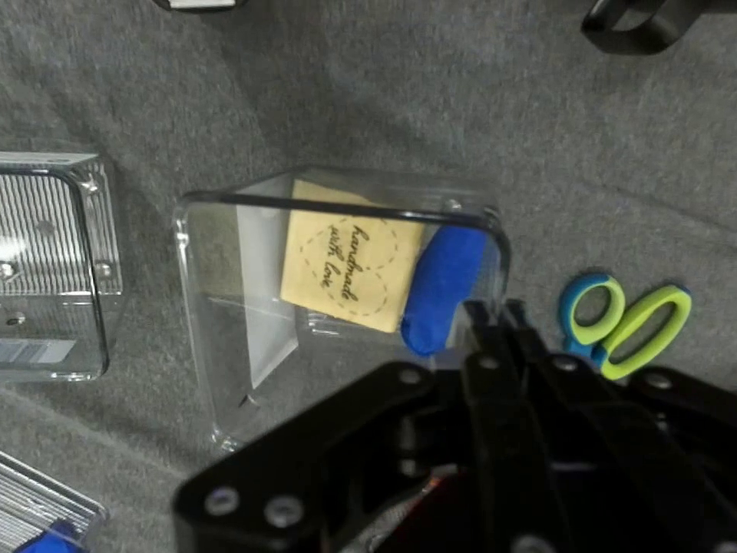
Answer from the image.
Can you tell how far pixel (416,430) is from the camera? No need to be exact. I'd estimate 12 centimetres.
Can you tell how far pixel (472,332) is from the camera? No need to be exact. I'd estimate 15 centimetres.
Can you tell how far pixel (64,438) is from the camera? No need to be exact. I'd estimate 38 centimetres.
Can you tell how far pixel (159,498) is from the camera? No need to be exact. I'd estimate 41 centimetres.
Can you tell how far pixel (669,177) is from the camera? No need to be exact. I'd estimate 34 centimetres.
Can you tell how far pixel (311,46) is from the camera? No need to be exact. I'd estimate 29 centimetres.
